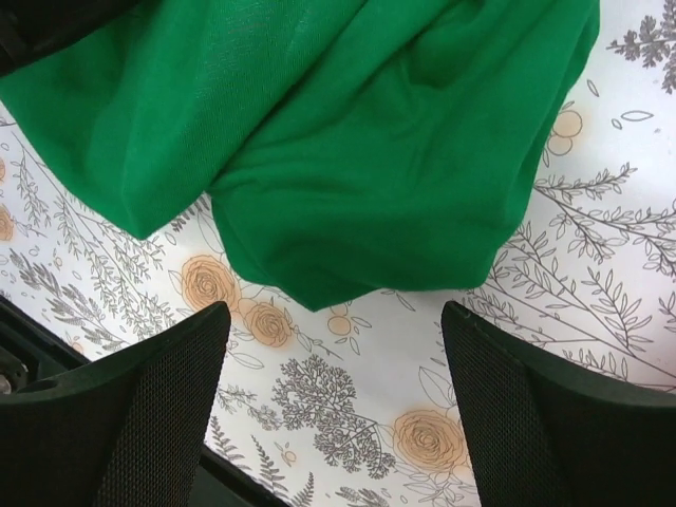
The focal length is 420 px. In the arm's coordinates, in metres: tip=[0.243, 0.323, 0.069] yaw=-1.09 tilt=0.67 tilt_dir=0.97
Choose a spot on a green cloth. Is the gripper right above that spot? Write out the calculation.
Green cloth: at (362, 137)
Going straight down, the gripper lands at: (354, 290)
Error right in the picture ≈ 0.001 m
Error up in the picture ≈ 0.060 m
Picture right, in the arm's axes = (cos(yaw), sin(yaw)) = (cos(-1.09), sin(-1.09)) = (0.462, -0.887)
Picture up, in the arm's axes = (-sin(yaw), cos(yaw)) = (0.887, 0.462)
Move = error right * picture right + error up * picture up = 0.001 * (0.462, -0.887) + 0.060 * (0.887, 0.462) = (0.054, 0.027) m
Target = tip + move = (0.243, 0.323) + (0.054, 0.027) = (0.297, 0.350) m
Length of the move = sqrt(0.054^2 + 0.027^2) = 0.060 m
Lined up (within 0.02 m)? 0.060 >= 0.02, so no
